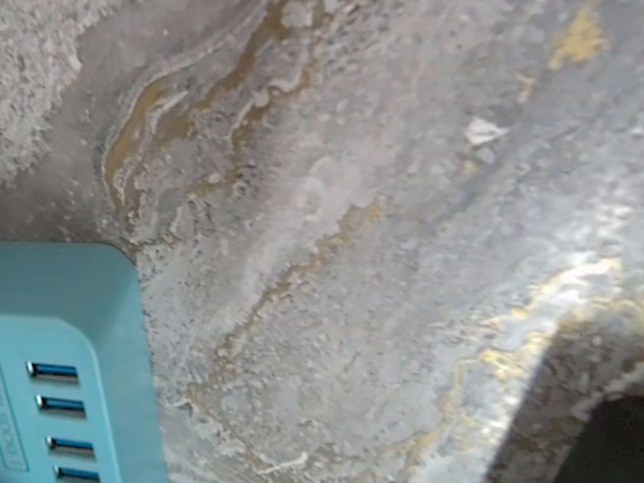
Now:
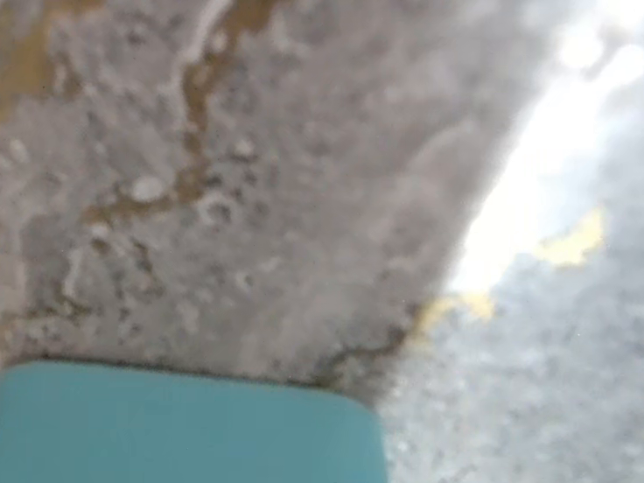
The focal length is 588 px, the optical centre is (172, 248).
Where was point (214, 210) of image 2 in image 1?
[241, 187]
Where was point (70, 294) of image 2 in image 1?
[174, 229]
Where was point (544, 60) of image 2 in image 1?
[351, 134]
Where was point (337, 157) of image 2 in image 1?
[287, 166]
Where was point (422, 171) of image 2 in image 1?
[317, 174]
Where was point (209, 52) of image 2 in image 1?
[244, 123]
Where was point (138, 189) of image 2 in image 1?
[213, 176]
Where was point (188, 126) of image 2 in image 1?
[235, 150]
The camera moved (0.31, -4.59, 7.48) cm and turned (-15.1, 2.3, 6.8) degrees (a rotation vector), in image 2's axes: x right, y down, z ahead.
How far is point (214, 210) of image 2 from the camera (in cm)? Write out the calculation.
In image 1: (241, 187)
Lens distortion: small
Without the rotation = (241, 187) rotated by (15.1, -2.3, -6.8) degrees = (203, 16)
Parallax in y = 16 - 210 = -194 px
Pixels from centre = 16 - 248 = -232 px
Depth = (focal length * move down - pixels from centre * move ahead) / parallax = (588 * (-4.59) - (-232) * 7.48) / (-194) = (-2698.92 - (-1735.36)) / (-194) = -963.56 / (-194) = 5.0 cm
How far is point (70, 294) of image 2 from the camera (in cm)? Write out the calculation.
In image 1: (174, 229)
Lens distortion: small
Without the rotation = (174, 229) rotated by (15.1, -2.3, -6.8) degrees = (138, 70)
Parallax in y = 70 - 294 = -224 px
Pixels from centre = 70 - 248 = -178 px
Depth = (focal length * move down - pixels from centre * move ahead) / parallax = (588 * (-4.59) - (-178) * 7.48) / (-224) = (-2698.92 - (-1331.44)) / (-224) = -1367.48 / (-224) = 6.1 cm
